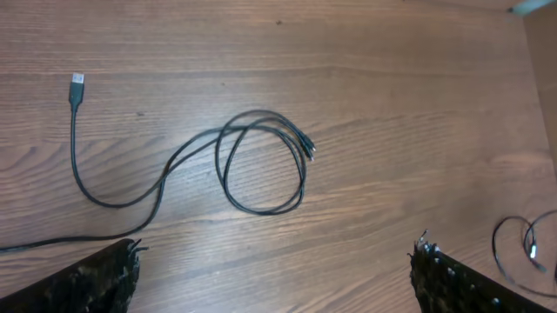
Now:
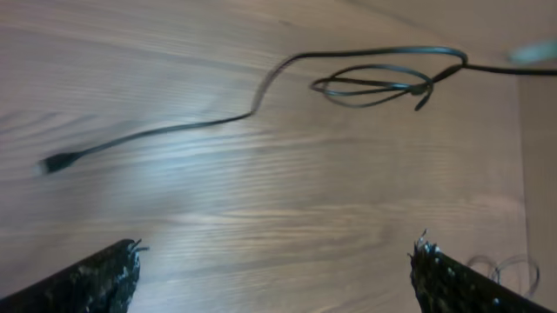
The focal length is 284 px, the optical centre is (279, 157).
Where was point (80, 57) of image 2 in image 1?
[108, 90]
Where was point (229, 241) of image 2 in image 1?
[261, 231]
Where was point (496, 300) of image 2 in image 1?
on the gripper
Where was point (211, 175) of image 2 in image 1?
[236, 174]
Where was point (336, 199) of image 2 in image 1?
[354, 179]
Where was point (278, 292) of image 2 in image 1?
[314, 272]
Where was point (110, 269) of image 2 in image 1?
on the gripper
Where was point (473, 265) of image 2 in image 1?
[503, 225]
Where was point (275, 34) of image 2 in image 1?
[273, 36]
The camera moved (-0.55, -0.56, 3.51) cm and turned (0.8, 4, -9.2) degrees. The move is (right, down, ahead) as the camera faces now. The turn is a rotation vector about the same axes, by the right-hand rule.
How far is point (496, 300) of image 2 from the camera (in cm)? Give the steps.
In image 1: it moves with the camera, so can't triangulate
Depth by eye ≈ 6.1 cm
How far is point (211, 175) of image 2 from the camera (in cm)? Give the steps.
In image 1: (236, 174)
Lens distortion: small
With the camera's turn undone = (236, 174) rotated by (-0.8, -4, 9.2) degrees = (213, 169)
Shift in y = 169 − 175 = -6 px, too small to triangulate
Depth by eye ≈ 39.0 cm
